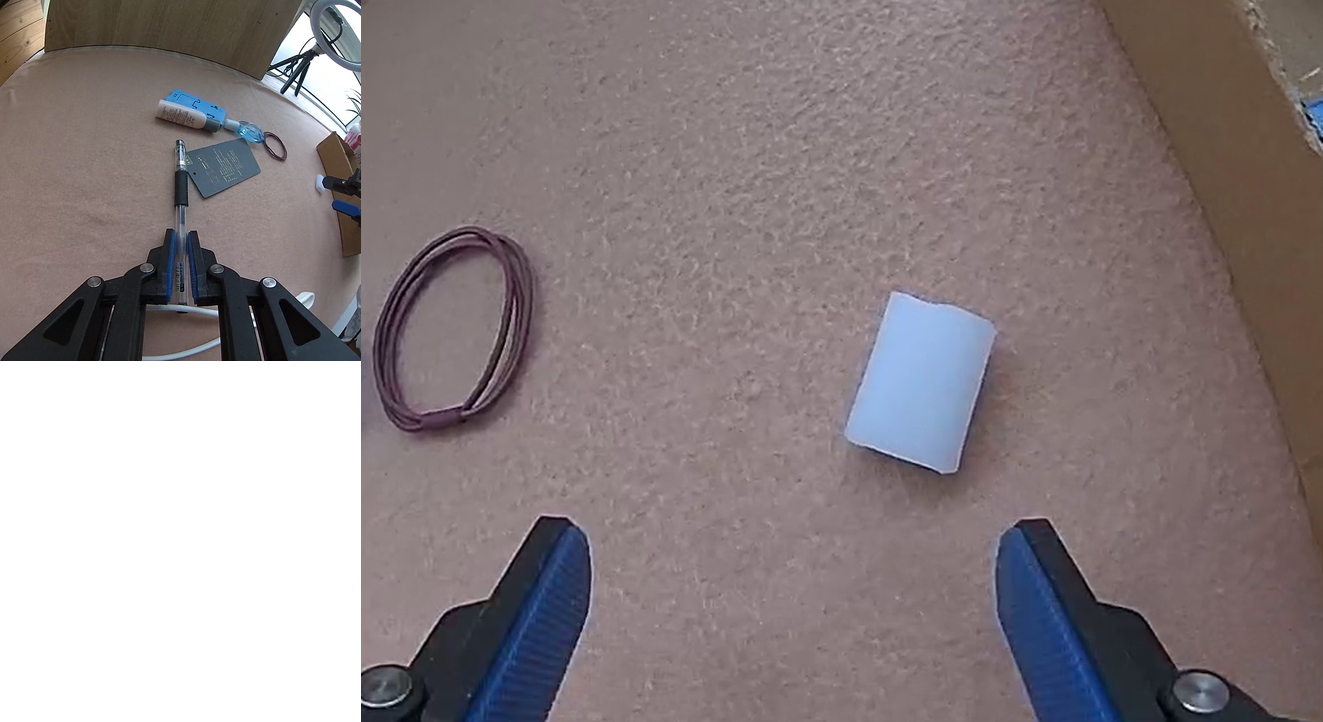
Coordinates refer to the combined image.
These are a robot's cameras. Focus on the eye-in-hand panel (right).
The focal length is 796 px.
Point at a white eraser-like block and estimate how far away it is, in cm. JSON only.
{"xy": [922, 381], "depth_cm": 14.1}
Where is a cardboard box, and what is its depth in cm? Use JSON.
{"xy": [1210, 15], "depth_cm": 10.1}
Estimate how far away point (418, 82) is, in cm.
22.1
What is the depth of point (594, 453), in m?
0.167
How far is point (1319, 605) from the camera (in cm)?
11.8
